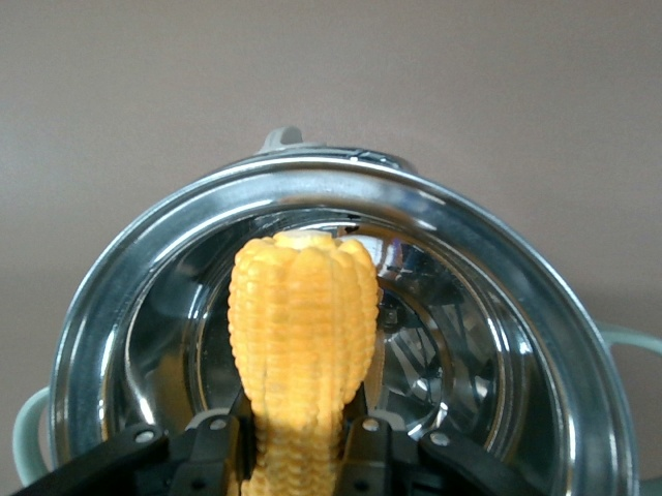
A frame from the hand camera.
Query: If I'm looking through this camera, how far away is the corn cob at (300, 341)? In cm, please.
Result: Its depth is about 11.9 centimeters.
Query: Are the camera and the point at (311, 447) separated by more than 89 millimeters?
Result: yes
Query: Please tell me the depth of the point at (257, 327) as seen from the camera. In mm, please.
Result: The point at (257, 327) sits about 119 millimeters away.
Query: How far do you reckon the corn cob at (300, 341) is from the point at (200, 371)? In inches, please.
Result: About 5.4 inches apart.
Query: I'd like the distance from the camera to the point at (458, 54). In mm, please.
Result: 270 millimeters or so.
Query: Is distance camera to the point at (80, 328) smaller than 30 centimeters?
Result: yes
